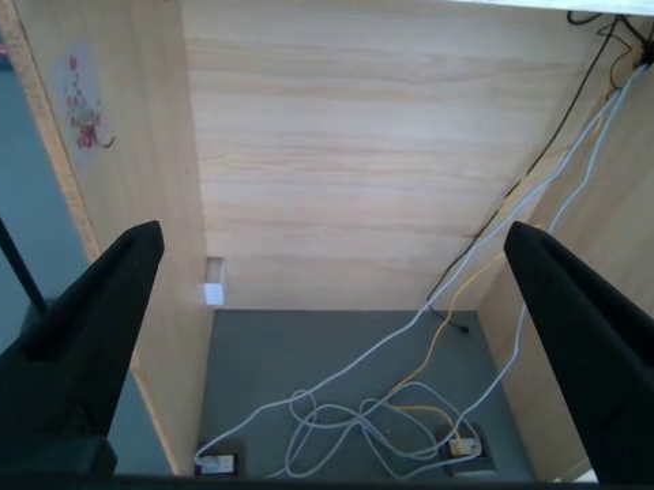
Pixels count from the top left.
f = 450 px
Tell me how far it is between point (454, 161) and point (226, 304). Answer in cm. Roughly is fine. 65
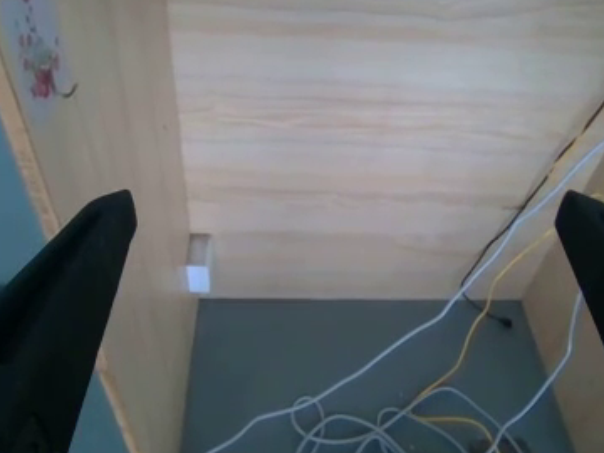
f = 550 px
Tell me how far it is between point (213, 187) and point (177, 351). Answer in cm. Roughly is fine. 28
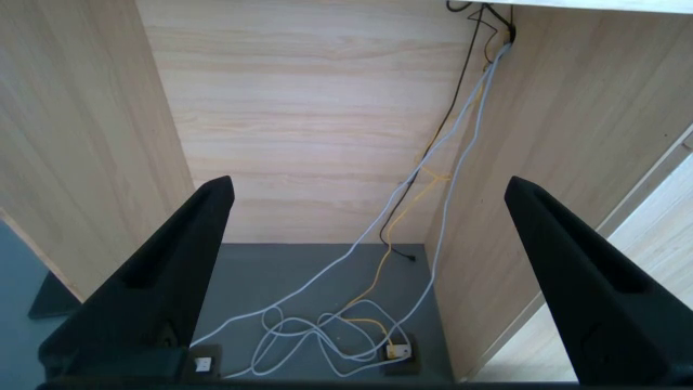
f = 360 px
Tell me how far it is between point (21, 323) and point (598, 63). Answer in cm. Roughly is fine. 143
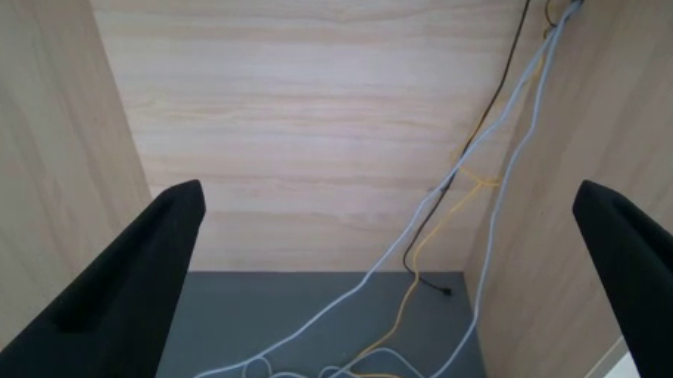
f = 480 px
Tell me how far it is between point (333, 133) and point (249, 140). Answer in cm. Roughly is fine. 16
